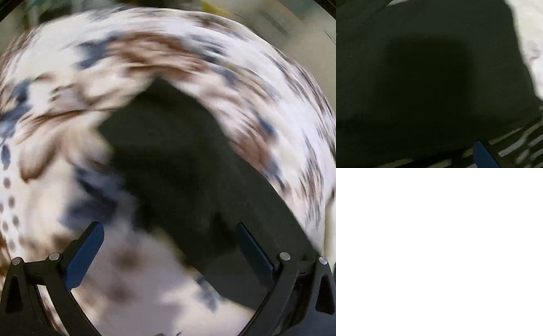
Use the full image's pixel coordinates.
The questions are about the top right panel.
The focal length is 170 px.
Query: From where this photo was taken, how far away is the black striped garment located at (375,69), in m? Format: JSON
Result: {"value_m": 0.16}
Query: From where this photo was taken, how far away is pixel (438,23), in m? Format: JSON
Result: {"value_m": 0.18}
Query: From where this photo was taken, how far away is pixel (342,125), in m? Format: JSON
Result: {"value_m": 0.14}
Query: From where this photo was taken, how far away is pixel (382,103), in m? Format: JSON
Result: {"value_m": 0.15}
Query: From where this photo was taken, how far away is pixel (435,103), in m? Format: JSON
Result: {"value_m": 0.16}
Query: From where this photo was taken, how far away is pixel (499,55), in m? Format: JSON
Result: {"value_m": 0.19}
